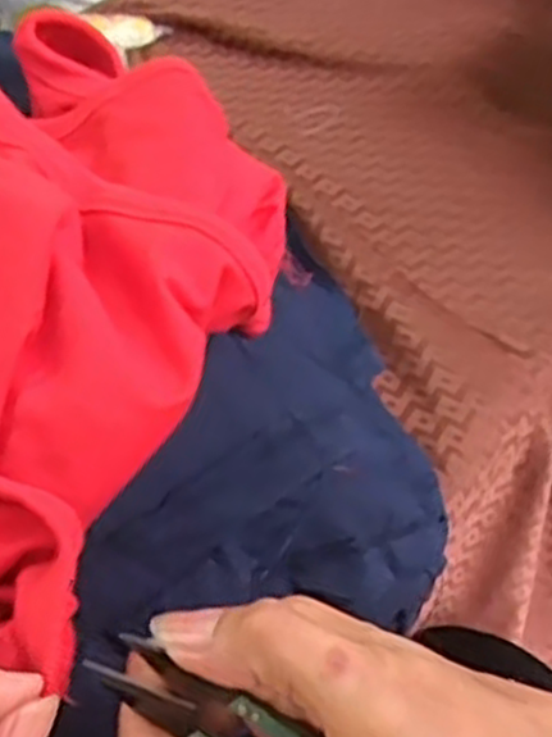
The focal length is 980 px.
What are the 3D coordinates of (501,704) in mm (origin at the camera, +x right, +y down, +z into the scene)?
(57, 85, 251)

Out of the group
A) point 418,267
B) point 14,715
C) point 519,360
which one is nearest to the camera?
point 14,715

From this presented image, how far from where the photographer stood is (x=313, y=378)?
45.2cm

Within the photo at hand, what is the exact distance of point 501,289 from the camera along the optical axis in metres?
0.710

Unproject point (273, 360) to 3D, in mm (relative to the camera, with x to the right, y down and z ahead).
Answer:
(-1, -4, 428)

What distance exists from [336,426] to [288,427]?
37 millimetres

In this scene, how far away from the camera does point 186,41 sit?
0.952 metres

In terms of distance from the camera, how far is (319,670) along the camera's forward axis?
239 mm

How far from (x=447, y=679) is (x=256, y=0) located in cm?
87.9

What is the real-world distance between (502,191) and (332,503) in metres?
0.445

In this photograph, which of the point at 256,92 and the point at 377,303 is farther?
the point at 256,92

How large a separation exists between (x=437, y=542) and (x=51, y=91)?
10.79 inches

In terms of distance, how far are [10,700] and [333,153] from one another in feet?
2.160

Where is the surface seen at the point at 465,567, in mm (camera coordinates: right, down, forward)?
(138, 144, 718)

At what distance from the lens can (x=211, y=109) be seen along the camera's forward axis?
398mm

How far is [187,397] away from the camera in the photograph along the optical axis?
31.3 cm

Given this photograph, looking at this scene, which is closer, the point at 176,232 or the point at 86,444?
the point at 86,444

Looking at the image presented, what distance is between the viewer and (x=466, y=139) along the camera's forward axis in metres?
0.822

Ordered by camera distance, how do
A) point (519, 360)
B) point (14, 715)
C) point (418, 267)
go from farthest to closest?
point (418, 267) > point (519, 360) > point (14, 715)

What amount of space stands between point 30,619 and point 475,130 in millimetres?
667

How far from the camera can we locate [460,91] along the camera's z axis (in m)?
0.865

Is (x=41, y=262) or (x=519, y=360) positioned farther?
(x=519, y=360)

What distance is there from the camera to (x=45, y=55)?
1.429ft
